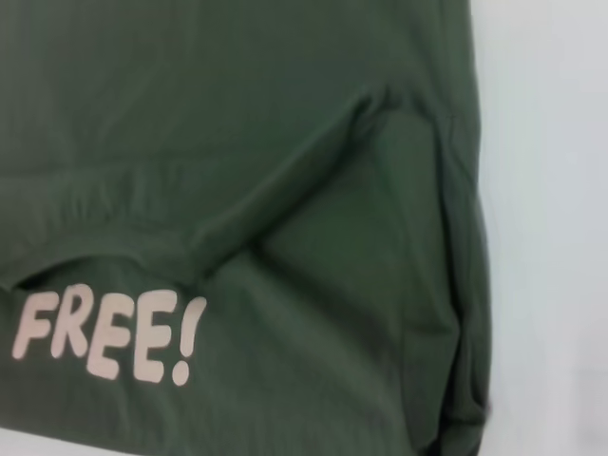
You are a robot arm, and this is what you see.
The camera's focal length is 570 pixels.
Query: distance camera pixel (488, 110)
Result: Estimated at 11.3 in.
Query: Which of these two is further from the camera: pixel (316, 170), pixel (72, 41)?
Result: Pixel (72, 41), I'd say.
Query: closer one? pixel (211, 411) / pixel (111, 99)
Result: Closer: pixel (211, 411)
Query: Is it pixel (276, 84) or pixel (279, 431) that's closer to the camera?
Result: Pixel (279, 431) is nearer.
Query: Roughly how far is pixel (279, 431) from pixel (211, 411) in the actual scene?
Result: Straight line: 1.8 in.
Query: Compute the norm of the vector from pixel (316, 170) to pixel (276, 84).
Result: That's roughly 3.4 in.
